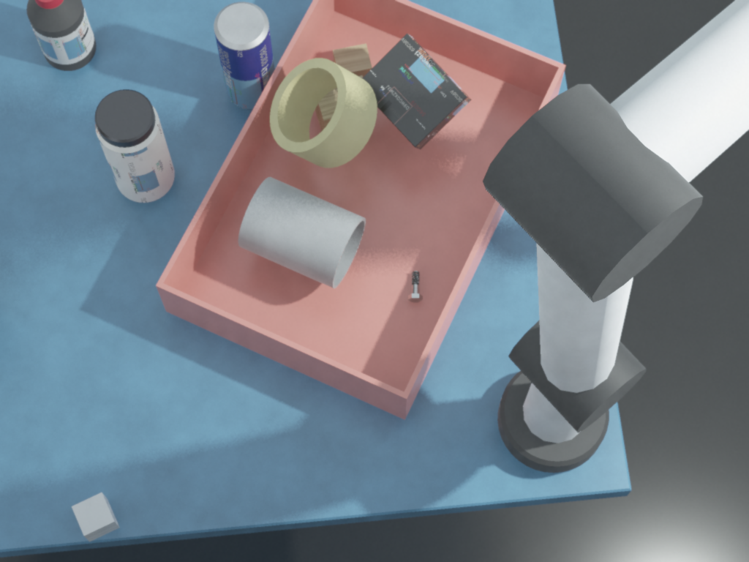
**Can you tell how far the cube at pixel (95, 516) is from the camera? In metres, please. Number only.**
1.36

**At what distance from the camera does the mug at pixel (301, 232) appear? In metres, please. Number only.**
1.38

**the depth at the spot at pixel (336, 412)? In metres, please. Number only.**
1.43

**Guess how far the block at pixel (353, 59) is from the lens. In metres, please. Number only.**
1.53

